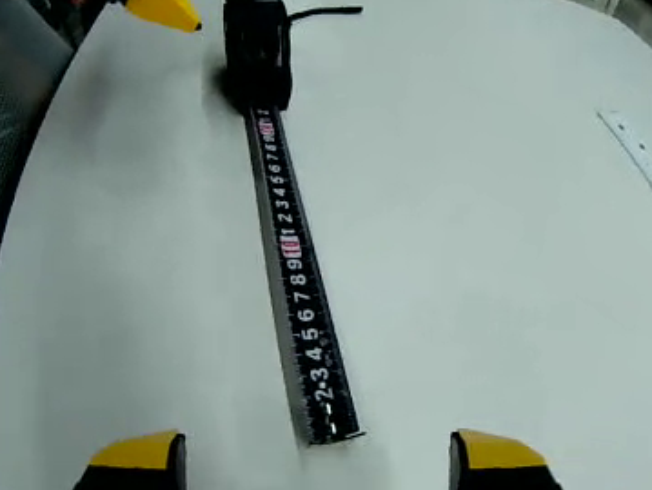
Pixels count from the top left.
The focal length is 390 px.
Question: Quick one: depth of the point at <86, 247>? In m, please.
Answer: Roughly 0.206 m from the viewpoint.

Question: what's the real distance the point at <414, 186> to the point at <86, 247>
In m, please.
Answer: It comes to 0.216 m.

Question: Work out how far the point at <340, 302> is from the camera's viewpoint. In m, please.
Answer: Roughly 0.201 m from the viewpoint.

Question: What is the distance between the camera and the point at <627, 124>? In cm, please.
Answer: About 34.3 cm.

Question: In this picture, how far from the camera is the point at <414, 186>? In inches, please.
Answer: I'd say 9.8 in.

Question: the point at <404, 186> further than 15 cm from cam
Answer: Yes

